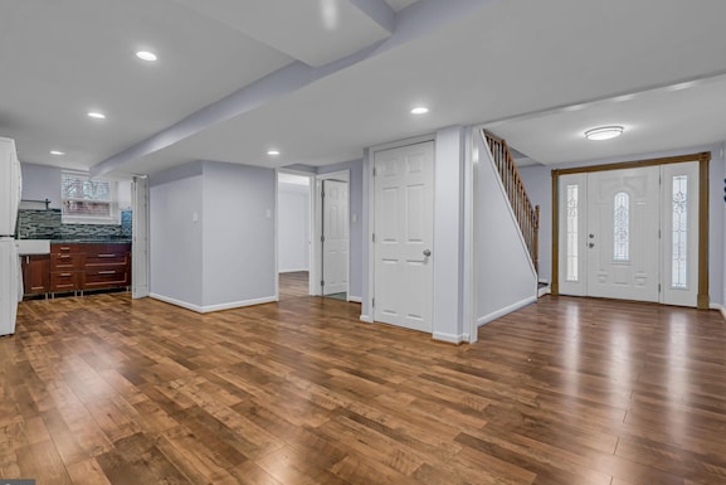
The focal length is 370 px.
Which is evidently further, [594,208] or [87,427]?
[594,208]

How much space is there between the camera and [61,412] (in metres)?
2.17

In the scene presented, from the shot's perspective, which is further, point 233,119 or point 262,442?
point 233,119

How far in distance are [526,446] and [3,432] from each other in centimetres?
279

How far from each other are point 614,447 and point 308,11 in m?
2.69

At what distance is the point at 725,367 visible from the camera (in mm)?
3070

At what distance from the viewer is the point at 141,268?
20.6 feet

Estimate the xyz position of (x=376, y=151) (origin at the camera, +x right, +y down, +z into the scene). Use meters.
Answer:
(0.16, -1.12, 4.52)

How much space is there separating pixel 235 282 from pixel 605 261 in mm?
6014

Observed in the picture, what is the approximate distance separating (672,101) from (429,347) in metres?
3.23

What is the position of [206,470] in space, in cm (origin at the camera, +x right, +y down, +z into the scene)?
(-71, 104, 166)

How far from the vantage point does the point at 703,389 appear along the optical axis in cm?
264

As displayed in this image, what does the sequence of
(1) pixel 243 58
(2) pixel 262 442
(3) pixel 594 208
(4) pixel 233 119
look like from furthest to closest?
1. (3) pixel 594 208
2. (4) pixel 233 119
3. (1) pixel 243 58
4. (2) pixel 262 442

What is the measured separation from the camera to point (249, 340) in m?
3.73

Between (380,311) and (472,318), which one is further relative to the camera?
(380,311)

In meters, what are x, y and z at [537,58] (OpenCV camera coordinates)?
(1.04, -1.10, 2.21)

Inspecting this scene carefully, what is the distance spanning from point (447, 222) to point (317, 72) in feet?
6.62

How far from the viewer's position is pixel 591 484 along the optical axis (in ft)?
5.32

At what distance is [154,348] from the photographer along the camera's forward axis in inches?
136

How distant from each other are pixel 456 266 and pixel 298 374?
1868mm

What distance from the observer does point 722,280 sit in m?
5.19

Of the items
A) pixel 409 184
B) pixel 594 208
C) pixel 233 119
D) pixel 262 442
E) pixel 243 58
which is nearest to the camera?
pixel 262 442

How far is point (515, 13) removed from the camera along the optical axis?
175cm
